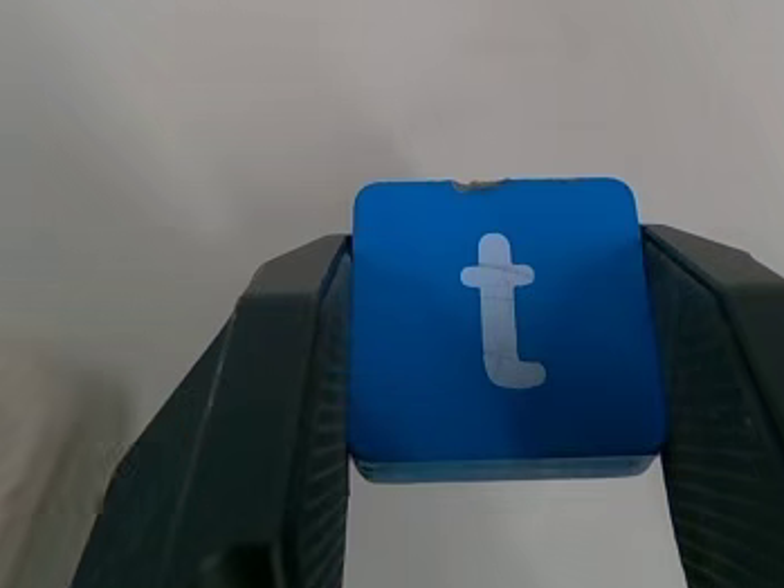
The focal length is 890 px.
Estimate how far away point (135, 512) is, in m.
0.061
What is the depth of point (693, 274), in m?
0.082
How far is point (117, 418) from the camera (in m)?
0.133
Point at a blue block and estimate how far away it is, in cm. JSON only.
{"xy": [504, 346], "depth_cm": 9.1}
